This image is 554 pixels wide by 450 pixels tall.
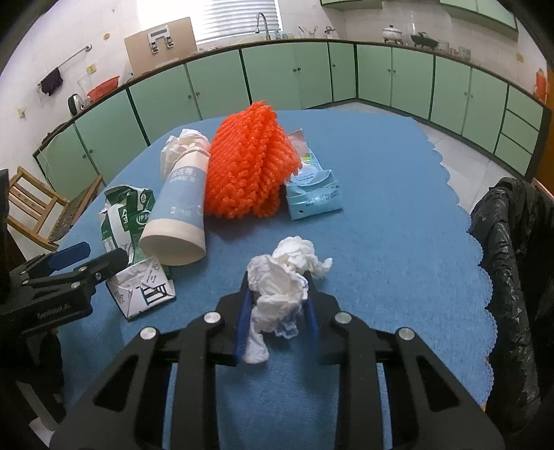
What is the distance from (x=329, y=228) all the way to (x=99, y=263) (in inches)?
7.04

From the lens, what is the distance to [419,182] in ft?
0.609

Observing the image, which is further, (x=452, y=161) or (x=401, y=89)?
(x=401, y=89)

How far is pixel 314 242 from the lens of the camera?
0.158 metres

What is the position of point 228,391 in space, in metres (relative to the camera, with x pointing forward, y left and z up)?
(0.092, 0.028, -0.094)

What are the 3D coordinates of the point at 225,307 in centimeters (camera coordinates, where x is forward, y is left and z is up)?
(8.5, 2.3, -3.5)

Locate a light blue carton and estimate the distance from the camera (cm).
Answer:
[312,187], 16.4 cm

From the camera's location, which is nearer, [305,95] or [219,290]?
[219,290]

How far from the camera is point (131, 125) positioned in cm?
107.2

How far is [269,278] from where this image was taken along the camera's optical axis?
0.326 ft

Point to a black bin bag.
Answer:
(509, 263)

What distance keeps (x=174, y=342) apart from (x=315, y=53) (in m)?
2.167

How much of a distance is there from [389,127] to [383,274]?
0.276 meters

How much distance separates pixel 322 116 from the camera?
1.132 feet

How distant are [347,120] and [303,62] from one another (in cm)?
170.5

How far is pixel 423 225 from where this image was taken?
0.490 ft

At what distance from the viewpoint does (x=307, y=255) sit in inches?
4.62

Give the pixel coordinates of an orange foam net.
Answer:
(249, 163)

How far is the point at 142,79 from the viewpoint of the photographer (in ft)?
3.052

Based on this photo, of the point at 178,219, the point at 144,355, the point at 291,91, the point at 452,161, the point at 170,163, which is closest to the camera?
the point at 144,355

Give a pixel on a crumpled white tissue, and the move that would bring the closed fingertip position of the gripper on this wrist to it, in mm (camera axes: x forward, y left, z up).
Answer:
(284, 273), offset (-29, -2, 14)
